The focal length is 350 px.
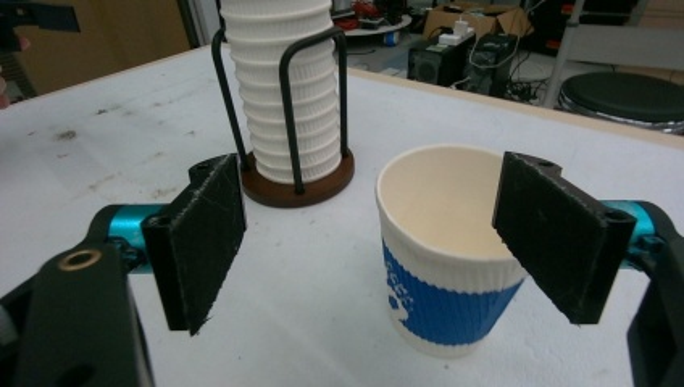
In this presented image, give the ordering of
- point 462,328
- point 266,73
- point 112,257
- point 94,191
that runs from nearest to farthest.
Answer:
point 112,257, point 462,328, point 266,73, point 94,191

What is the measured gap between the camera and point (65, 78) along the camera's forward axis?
1629 millimetres

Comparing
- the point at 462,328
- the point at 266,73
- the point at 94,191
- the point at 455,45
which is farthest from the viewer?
the point at 455,45

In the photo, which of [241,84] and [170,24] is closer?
[241,84]

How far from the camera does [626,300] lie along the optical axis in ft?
0.680

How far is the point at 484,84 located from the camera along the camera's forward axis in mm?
1638

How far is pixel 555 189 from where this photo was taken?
0.082m

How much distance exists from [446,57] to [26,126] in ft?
4.862

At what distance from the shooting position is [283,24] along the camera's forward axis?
0.223m

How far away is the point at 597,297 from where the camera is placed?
0.073m

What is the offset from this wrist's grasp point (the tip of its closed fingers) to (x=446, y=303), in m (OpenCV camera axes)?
(0.035, 0.040, 0.035)

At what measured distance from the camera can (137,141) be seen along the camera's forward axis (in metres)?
0.401

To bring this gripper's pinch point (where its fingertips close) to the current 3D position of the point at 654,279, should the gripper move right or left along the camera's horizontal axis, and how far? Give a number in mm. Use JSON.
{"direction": "right", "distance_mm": 52}

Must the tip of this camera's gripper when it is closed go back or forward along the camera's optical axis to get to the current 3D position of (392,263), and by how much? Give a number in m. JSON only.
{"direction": "forward", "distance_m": 0.047}

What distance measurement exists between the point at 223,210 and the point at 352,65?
2580 mm

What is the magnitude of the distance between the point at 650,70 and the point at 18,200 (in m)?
2.406

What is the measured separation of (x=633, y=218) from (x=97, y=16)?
2123 mm

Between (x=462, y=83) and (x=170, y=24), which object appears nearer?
(x=462, y=83)

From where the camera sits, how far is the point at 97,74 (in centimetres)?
170.7

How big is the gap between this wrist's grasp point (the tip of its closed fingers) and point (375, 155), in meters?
0.242

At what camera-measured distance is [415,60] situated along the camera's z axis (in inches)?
62.78

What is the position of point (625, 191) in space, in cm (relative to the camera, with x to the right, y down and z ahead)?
(23.2, -0.1, 28.5)

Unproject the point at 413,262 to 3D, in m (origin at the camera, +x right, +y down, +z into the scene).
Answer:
(0.029, 0.028, 0.142)

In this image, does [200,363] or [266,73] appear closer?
[200,363]

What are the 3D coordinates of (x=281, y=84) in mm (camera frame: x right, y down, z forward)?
(-40, -71, 230)

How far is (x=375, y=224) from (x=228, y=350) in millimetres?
132

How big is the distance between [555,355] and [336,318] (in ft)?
0.392
